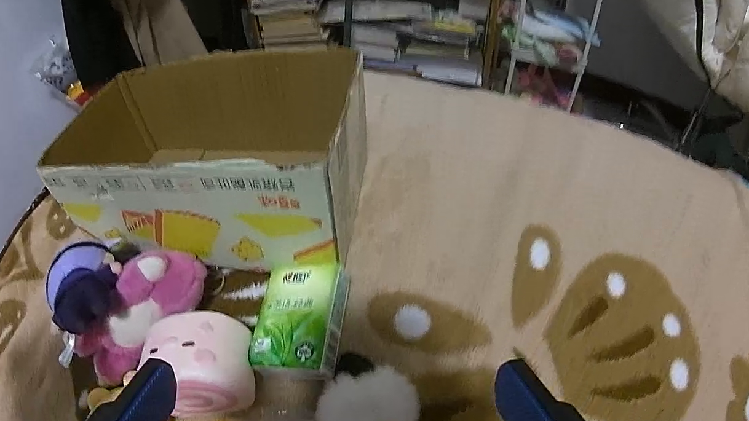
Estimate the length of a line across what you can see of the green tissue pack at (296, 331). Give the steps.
Real span: about 7.6 cm
Edge pixels: (289, 376), (308, 264)
Span in pixels = sqrt((308 - 289)^2 + (376 - 264)^2) = 114 px
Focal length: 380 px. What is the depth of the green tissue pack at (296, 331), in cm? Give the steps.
Depth = focal length * real span / span in pixels = 380 * 7.6 / 114 = 25.3 cm
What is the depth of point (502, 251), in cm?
28.8
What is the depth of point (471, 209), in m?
0.315
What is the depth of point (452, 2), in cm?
86.1
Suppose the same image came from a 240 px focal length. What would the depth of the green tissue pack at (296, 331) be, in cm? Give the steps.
Depth = focal length * real span / span in pixels = 240 * 7.6 / 114 = 16.0 cm
